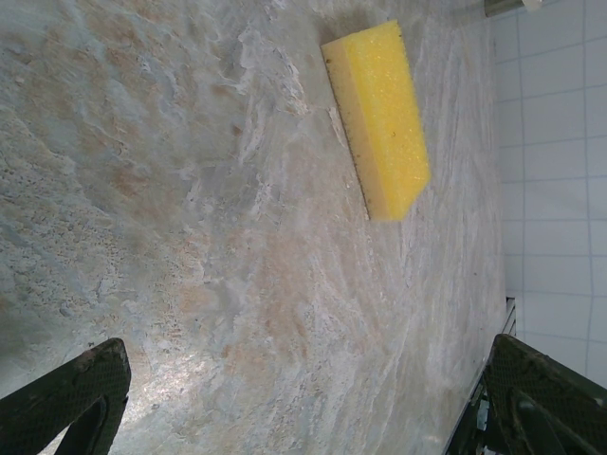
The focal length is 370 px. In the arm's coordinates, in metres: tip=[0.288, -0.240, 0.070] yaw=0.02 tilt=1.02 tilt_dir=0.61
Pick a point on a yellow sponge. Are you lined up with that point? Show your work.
Yellow sponge: at (367, 65)
Going straight down, the gripper lands at: (166, 324)
Gap right in the picture ≈ 0.110 m
Gap up in the picture ≈ 0.127 m
Picture right, in the arm's axes = (cos(yaw), sin(yaw)) = (cos(0.02), sin(0.02)) = (1.000, 0.020)
Picture up, in the arm's axes = (-sin(yaw), cos(yaw)) = (-0.020, 1.000)
Move = gap right × picture right + gap up × picture up = 0.110 × (1.000, 0.020) + 0.127 × (-0.020, 1.000) = (0.107, 0.129) m
Target = tip + move = (0.288, -0.240) + (0.107, 0.129) = (0.395, -0.111) m
Length of the move = √(0.107² + 0.129²) = 0.168 m
Lined up (within 0.02 m)? 0.168 ≥ 0.02, so no
